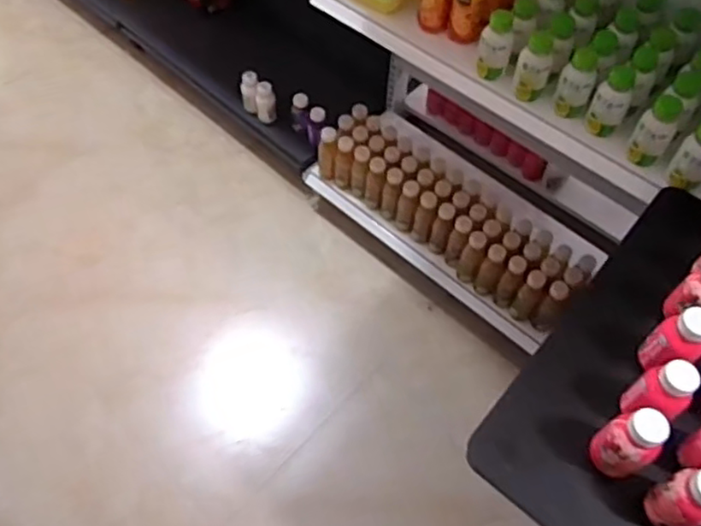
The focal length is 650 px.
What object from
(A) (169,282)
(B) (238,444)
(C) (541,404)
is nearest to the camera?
(C) (541,404)

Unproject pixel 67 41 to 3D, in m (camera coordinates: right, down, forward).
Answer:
(-1.012, -0.794, 2.320)

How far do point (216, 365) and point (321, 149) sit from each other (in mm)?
660

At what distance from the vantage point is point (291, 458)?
167.4 centimetres

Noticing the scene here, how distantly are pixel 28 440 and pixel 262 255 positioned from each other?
76.7cm

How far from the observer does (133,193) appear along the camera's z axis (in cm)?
191.5

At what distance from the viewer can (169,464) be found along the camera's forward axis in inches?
62.77

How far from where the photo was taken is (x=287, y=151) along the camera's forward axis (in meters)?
1.997

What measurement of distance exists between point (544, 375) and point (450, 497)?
89.3 centimetres

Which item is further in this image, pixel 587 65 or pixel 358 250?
pixel 358 250

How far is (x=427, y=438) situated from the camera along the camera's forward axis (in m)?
1.693

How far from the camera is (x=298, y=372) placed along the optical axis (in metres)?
1.763

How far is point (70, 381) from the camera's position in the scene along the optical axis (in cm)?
166.8

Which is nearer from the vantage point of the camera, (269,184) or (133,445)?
(133,445)

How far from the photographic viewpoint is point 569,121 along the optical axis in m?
1.196

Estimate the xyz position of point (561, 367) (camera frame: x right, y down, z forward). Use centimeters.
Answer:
(28.0, 13.8, 85.7)

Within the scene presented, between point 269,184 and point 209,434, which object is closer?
point 209,434

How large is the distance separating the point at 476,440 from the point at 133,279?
124.9 cm

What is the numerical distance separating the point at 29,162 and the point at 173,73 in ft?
1.914

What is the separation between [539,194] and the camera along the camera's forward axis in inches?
74.93

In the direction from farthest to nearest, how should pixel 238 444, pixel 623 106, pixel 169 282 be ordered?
pixel 169 282 → pixel 238 444 → pixel 623 106

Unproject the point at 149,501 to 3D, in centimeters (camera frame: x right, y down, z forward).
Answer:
(-47.9, 56.7, 154.9)

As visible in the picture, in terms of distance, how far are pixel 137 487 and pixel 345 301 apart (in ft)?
2.346
